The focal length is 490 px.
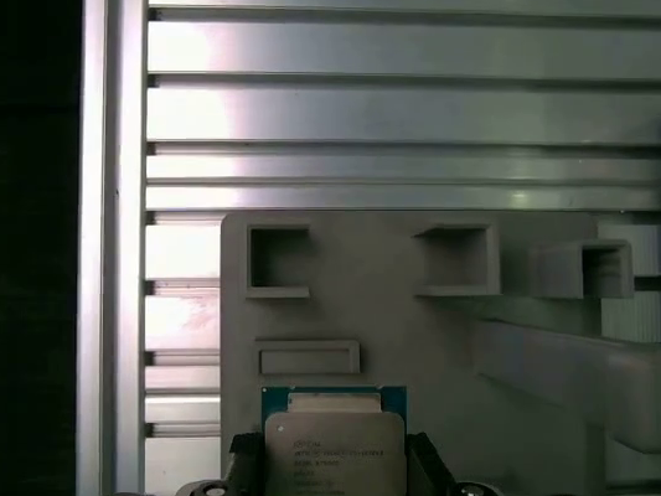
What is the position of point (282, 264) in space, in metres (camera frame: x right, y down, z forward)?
(-0.027, 0.009, 0.275)

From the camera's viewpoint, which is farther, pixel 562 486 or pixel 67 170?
pixel 67 170

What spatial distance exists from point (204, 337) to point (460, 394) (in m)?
0.15

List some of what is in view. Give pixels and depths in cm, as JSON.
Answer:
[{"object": "cpu", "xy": [334, 469], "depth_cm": 14.6}]

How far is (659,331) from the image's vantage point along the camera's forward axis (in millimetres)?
300

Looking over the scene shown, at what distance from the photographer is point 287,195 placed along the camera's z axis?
0.933ft

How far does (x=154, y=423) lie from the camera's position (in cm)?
26.9

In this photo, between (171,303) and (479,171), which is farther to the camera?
(479,171)

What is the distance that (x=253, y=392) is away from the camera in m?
0.27

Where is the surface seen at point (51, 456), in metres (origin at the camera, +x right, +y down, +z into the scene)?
(-0.616, 0.462, 1.035)

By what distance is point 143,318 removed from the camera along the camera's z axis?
0.895 ft

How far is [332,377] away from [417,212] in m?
0.10

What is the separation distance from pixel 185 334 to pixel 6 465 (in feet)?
3.52

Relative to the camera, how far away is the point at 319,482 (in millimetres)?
145

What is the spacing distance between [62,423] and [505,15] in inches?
45.03

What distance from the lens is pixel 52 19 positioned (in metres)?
1.10

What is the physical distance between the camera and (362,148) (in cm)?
29.1

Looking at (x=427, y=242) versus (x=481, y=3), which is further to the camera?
(x=481, y=3)
